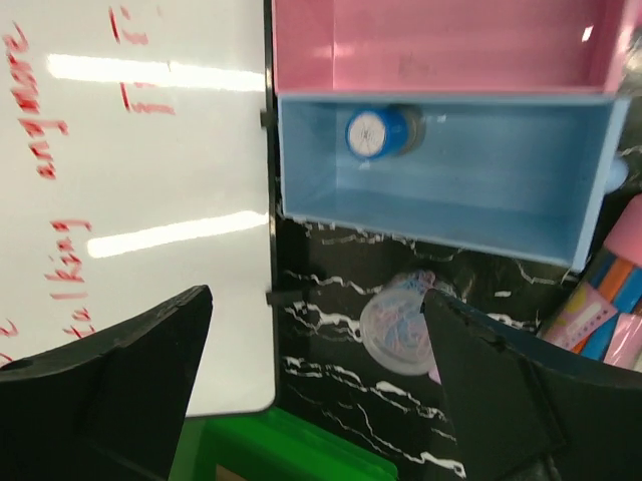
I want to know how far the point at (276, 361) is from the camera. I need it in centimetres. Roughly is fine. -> 36 cm
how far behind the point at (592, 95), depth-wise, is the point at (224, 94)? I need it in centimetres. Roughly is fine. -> 13 cm
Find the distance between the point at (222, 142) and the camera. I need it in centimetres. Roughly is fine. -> 29 cm
